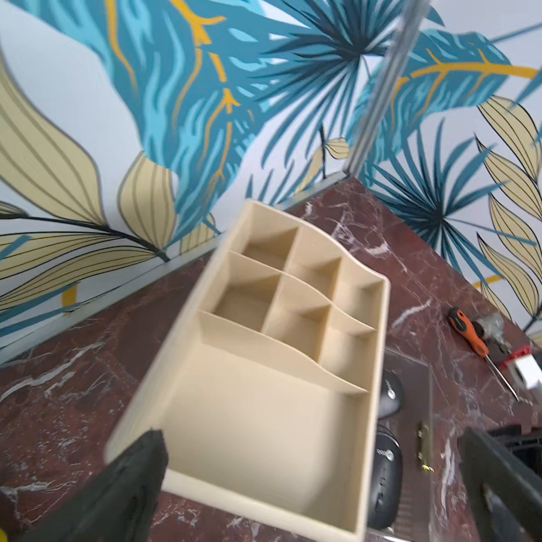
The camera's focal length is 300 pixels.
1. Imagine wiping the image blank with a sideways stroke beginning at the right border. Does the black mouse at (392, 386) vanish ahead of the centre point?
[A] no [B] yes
[B]
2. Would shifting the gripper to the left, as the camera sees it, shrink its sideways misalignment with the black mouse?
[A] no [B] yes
[A]
